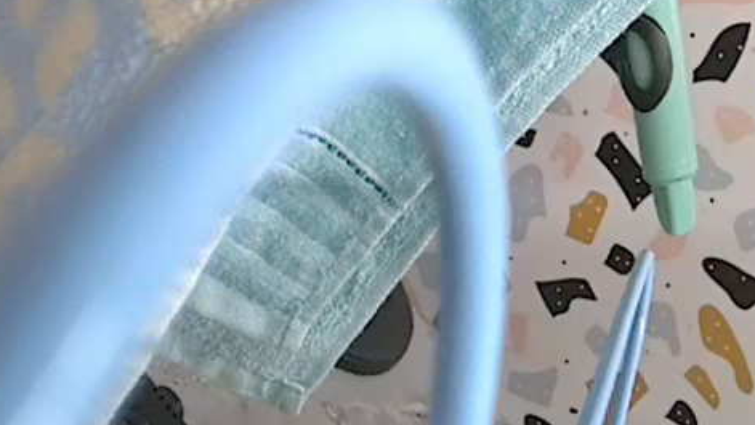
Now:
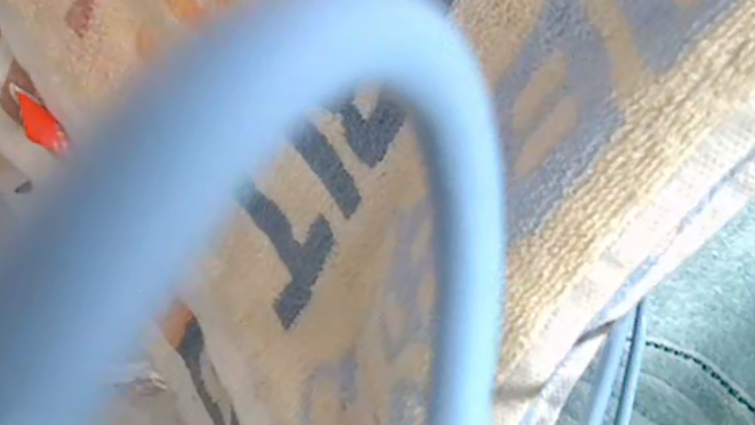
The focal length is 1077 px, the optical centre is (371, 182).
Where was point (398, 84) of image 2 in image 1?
moved
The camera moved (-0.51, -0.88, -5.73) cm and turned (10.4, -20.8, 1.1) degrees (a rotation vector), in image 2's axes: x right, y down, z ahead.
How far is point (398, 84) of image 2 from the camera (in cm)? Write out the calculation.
Same point in image 1: it moved, so can't triangulate
Depth ≈ 6.4 cm
